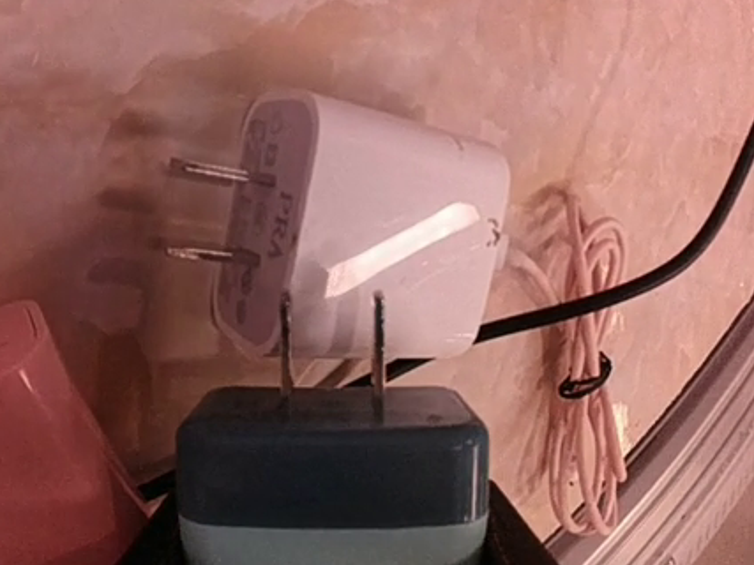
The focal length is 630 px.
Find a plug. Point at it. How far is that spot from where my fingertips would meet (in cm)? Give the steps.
Where the fingertips would meet: at (329, 511), depth ~ 9.4 cm
Plug: at (361, 202), depth ~ 9.2 cm
Forward = object depth - fingertip depth = 9.2 - 9.4 = -0.2 cm
Right of the fingertips ~ 0.5 cm
Down from the fingertips ~ -5.1 cm
Distance = sqrt(forward**2 + right**2 + down**2) = sqrt((-0.2)**2 + 0.5**2 + (-5.1)**2) = 5.1 cm
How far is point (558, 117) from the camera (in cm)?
15.7
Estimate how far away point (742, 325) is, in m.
0.263
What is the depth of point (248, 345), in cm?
9.6
